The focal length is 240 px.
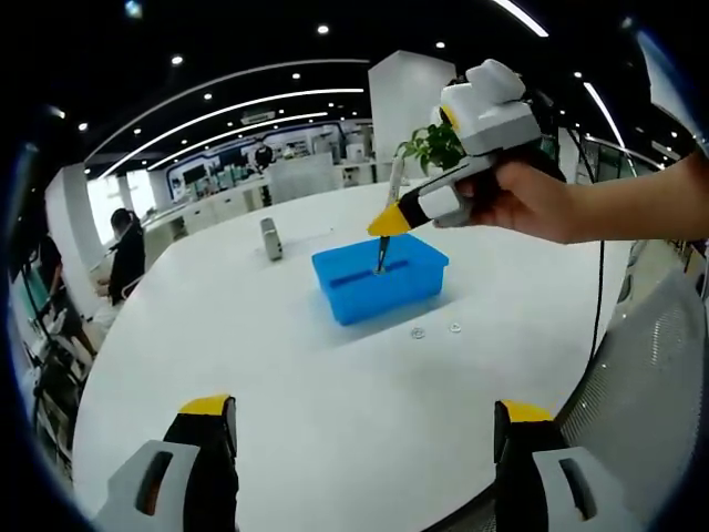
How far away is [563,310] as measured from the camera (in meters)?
0.264

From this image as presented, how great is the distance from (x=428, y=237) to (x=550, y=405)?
1.364 feet

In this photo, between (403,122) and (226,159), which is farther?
(226,159)

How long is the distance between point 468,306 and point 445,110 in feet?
0.802

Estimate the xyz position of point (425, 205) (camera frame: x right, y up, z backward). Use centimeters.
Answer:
(4.7, 6.7, -17.8)

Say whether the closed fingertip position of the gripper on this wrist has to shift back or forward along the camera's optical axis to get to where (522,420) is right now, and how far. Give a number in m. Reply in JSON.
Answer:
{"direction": "back", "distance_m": 0.046}

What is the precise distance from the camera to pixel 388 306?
11.93 inches

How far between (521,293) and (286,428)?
0.364m

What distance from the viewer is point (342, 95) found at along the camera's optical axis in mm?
3854

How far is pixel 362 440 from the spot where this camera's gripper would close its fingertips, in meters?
0.092

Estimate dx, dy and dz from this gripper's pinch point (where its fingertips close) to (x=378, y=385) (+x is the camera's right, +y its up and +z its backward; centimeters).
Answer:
(0.7, -3.8, -10.3)

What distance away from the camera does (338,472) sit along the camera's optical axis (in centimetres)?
14.6

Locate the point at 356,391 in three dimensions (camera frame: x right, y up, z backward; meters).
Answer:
(-0.011, -0.102, -0.214)

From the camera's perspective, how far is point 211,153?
370.6 centimetres

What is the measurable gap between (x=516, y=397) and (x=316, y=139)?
5.443 meters

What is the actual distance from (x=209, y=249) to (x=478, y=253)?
733mm

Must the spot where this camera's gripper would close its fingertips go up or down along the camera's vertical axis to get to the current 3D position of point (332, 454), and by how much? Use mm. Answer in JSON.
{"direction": "down", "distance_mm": 83}

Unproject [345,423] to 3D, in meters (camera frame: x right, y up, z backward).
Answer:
(-0.021, -0.123, -0.186)

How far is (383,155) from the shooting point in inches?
124.49

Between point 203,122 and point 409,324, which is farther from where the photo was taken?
point 203,122

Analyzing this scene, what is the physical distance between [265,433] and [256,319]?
0.181 m

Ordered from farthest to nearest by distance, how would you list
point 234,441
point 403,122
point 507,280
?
point 403,122
point 507,280
point 234,441

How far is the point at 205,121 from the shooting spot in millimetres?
3121

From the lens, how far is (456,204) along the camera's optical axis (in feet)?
0.542

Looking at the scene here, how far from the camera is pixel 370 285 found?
27.2cm

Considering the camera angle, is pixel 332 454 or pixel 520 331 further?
pixel 520 331

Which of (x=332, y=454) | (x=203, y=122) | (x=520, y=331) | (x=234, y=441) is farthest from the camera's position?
(x=203, y=122)
